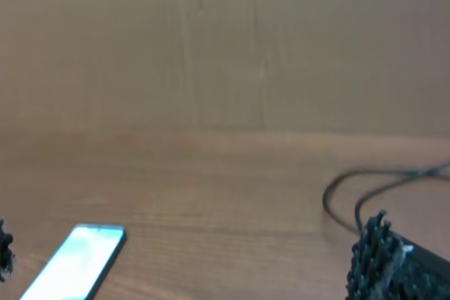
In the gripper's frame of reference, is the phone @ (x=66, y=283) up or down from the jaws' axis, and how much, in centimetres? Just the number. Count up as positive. -25.8
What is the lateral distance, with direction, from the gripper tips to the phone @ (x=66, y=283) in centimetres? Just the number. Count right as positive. -12.5
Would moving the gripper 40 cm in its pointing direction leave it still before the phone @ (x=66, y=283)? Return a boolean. False
